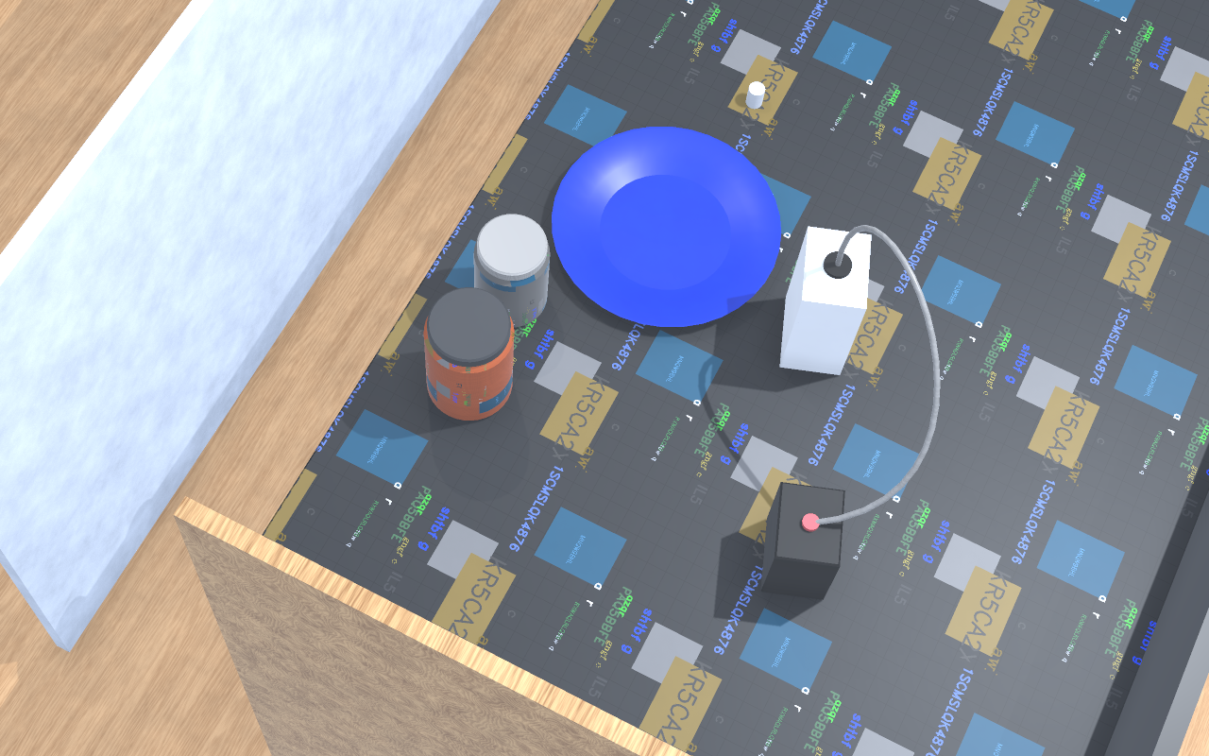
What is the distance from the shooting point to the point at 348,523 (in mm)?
1920

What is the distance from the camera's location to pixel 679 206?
2096 millimetres

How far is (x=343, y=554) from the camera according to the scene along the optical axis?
75.03 inches

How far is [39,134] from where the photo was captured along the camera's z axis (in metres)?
2.85

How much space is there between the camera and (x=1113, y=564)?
1950 millimetres

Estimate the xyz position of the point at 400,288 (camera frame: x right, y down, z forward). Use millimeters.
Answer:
(-300, -131, 2778)

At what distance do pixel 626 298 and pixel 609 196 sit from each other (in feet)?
0.43

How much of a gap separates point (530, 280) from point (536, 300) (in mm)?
52

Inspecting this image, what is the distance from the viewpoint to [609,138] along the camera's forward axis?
6.920 feet

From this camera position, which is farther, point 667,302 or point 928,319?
point 667,302

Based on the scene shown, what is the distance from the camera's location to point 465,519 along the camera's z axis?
6.330ft

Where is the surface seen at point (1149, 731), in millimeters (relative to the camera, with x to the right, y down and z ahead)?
(492, 319, 1709)

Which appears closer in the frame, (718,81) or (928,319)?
(928,319)

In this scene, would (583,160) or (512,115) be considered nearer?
(583,160)

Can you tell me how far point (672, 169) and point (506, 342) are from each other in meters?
0.36

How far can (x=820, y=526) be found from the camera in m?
1.84

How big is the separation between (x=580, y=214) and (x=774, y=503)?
40.4cm

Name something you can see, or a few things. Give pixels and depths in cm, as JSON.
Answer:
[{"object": "jar", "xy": [514, 265], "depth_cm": 192.2}]
